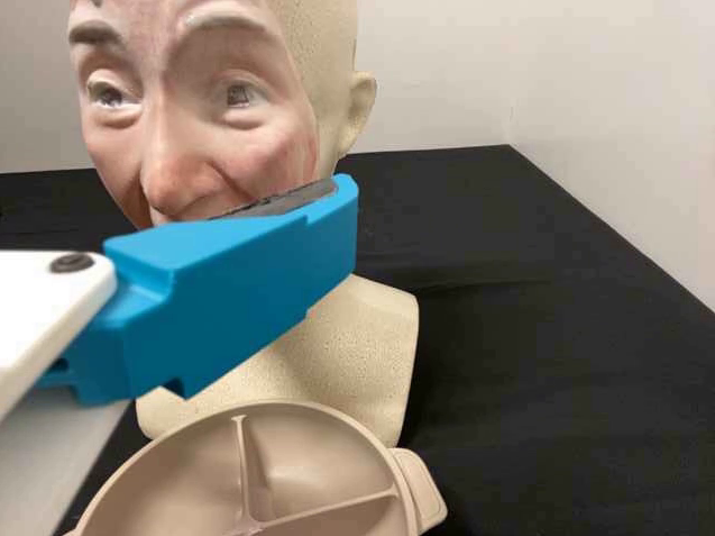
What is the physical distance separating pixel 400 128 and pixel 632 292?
1.953 feet

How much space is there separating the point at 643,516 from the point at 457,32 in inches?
32.27

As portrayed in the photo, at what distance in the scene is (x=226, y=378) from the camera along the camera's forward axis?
0.35m

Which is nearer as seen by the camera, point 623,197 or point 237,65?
point 237,65

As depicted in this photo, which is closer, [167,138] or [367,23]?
[167,138]

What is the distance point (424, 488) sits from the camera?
0.917ft

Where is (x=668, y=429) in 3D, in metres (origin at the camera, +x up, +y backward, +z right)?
(-0.116, -0.350, 0.224)

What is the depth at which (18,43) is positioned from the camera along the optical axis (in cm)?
85.6

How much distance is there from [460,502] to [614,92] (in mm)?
548

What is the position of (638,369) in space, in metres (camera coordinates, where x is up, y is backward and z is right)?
(-0.084, -0.405, 0.234)

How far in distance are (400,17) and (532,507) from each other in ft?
2.69

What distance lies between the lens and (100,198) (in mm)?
846

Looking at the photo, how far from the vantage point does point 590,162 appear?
67.6 cm

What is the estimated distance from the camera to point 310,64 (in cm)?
24.0

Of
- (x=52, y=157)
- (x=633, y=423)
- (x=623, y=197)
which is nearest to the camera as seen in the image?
(x=633, y=423)

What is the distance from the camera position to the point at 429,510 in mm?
267

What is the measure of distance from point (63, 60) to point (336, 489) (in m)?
0.91

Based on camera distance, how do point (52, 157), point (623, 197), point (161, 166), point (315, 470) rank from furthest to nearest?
point (52, 157) → point (623, 197) → point (315, 470) → point (161, 166)

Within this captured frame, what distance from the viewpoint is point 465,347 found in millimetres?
442

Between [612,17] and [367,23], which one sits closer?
[612,17]

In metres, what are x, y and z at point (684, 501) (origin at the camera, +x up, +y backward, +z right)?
(-0.145, -0.303, 0.203)

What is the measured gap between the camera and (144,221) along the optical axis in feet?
0.82

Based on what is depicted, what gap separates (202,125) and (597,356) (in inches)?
14.66
